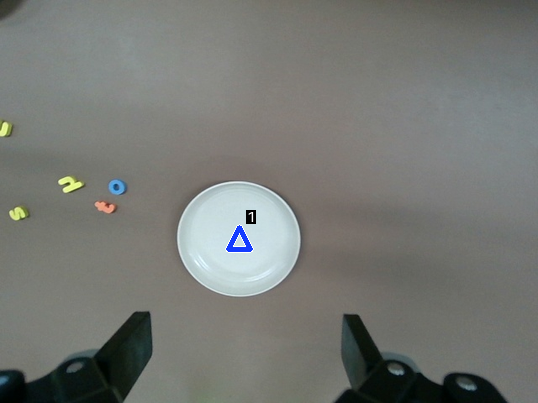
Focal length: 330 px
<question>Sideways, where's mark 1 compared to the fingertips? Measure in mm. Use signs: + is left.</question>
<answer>+38</answer>
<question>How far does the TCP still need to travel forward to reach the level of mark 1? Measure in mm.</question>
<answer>379</answer>
